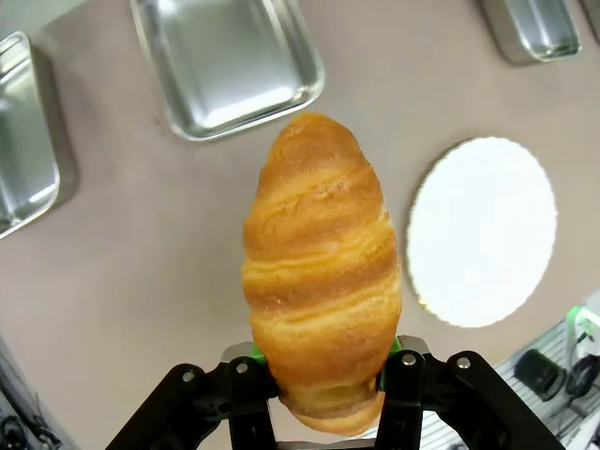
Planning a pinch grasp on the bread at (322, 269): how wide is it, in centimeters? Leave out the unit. 5.0
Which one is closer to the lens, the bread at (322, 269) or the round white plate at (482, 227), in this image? bread
